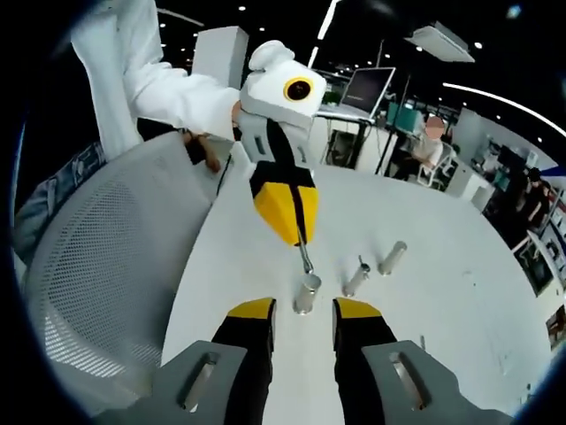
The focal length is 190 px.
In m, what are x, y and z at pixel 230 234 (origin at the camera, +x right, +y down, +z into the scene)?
(-0.106, 0.029, 0.302)

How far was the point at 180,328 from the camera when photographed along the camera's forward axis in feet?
0.541

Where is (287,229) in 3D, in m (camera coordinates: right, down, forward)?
(-0.004, 0.009, 0.130)

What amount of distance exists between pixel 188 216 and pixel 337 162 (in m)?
2.550

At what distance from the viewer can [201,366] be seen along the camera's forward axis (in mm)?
46

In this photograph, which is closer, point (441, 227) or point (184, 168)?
point (184, 168)

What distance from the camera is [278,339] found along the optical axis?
0.183m

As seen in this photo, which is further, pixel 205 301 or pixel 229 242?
pixel 229 242

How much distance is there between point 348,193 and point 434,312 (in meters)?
0.350

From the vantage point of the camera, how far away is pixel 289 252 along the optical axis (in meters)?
0.292

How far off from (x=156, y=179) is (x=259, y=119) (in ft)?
0.638

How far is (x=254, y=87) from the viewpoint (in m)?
0.136

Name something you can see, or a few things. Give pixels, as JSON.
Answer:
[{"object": "mesh chair", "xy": [107, 266]}]

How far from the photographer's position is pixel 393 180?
24.52 inches

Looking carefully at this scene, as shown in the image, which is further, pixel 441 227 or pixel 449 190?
pixel 449 190

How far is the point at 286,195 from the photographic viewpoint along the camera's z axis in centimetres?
13.6

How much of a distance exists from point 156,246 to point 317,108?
277mm

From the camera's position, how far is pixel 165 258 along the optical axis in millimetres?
232
